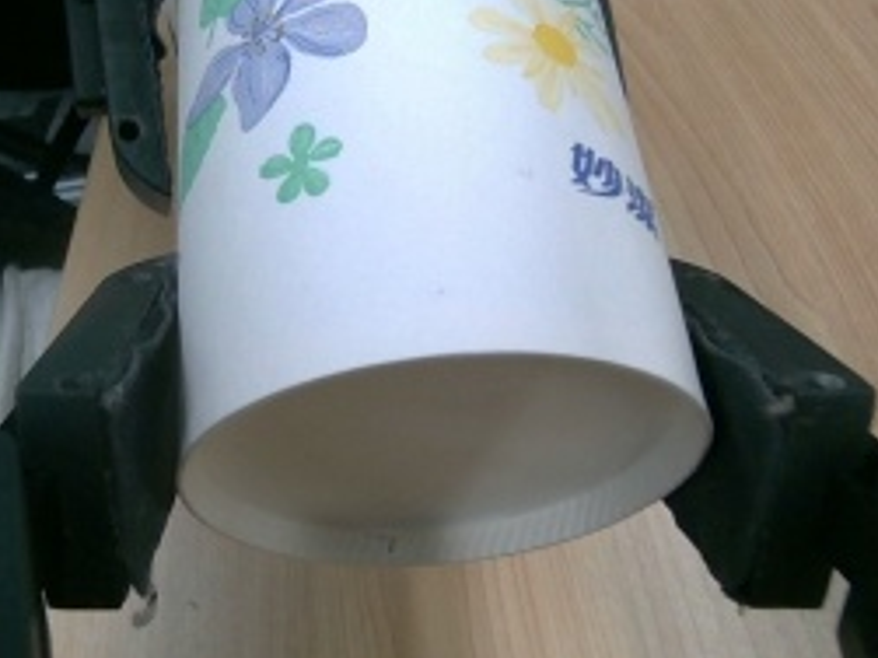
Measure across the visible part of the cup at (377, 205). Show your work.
Physical span ~ 5.0 cm
Edges: (175, 211), (650, 197)
Span in the image = sqrt((650 - 175)**2 + (211 - 197)**2) = 475 px
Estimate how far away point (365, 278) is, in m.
0.065
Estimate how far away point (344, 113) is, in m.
0.072
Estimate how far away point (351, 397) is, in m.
0.066
